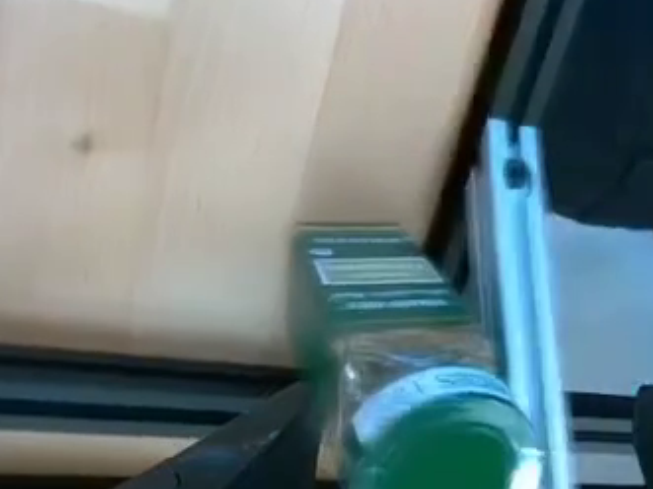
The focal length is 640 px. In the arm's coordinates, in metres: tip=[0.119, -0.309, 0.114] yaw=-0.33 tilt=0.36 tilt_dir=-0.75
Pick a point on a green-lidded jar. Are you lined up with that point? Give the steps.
Green-lidded jar: at (365, 351)
Spot straight below the gripper: (310, 191)
Gap right in the picture ≈ 0.000 m
Gap up in the picture ≈ -0.023 m
Picture right, in the arm's axes = (cos(yaw), sin(yaw)) = (cos(-0.33), sin(-0.33)) = (0.946, -0.324)
Picture up, in the arm's axes = (-sin(yaw), cos(yaw)) = (0.324, 0.946)
Move = gap right × picture right + gap up × picture up = 0.000 × (0.946, -0.324) + (-0.023) × (0.324, 0.946) = (-0.007, -0.022) m
New position = tip + move = (0.119, -0.309) + (-0.007, -0.022) = (0.112, -0.331) m
Length of the move = √((-0.007)² + (-0.022)²) = 0.023 m
Lined up (within 0.02 m)? 0.023 ≥ 0.02, so no
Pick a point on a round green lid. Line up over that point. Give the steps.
Round green lid: at (431, 476)
Spot straight below the gripper: (310, 191)
Gap right in the picture ≈ 0.006 m
Gap up in the picture ≈ -0.040 m
Picture right, in the arm's axes = (cos(yaw), sin(yaw)) = (cos(-0.33), sin(-0.33)) = (0.946, -0.324)
Picture up, in the arm's axes = (-sin(yaw), cos(yaw)) = (0.324, 0.946)
Move = gap right × picture right + gap up × picture up = 0.006 × (0.946, -0.324) + (-0.040) × (0.324, 0.946) = (-0.007, -0.040) m
New position = tip + move = (0.119, -0.309) + (-0.007, -0.040) = (0.112, -0.349) m
Length of the move = √((-0.007)² + (-0.040)²) = 0.041 m
Already lined up (within 0.02 m)? 0.041 ≥ 0.02, so no
